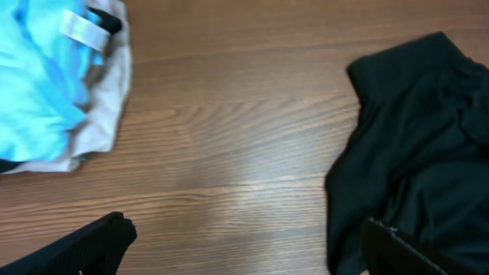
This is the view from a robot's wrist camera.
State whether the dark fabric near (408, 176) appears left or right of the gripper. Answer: right
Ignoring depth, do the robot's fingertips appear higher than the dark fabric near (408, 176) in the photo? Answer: no
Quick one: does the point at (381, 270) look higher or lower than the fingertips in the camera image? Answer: lower
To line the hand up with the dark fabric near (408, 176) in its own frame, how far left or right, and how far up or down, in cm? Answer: right 24.1 centimetres, then down 13.9 centimetres
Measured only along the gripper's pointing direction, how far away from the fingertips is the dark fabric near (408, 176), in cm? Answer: 23.1 centimetres
